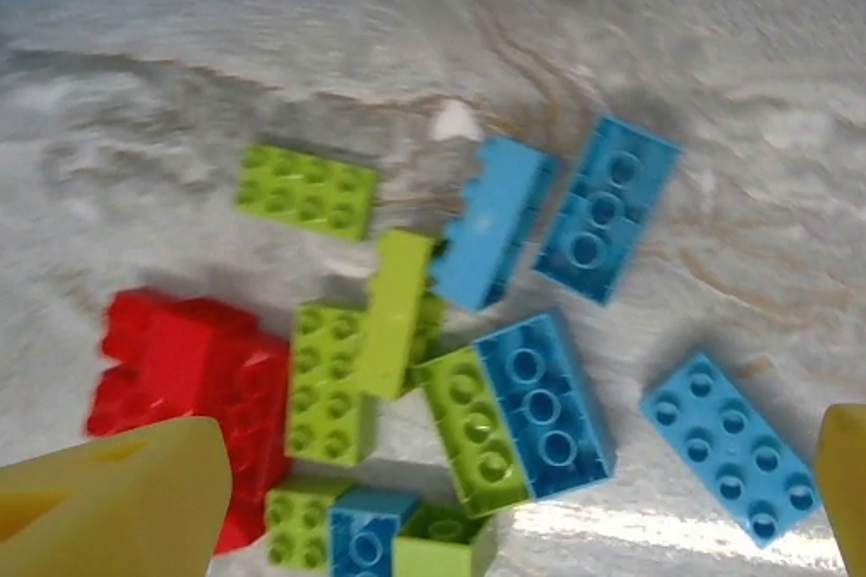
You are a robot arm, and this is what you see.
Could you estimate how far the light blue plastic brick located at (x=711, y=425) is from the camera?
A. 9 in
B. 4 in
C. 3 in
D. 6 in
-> A
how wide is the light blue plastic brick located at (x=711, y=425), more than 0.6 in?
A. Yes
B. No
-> A
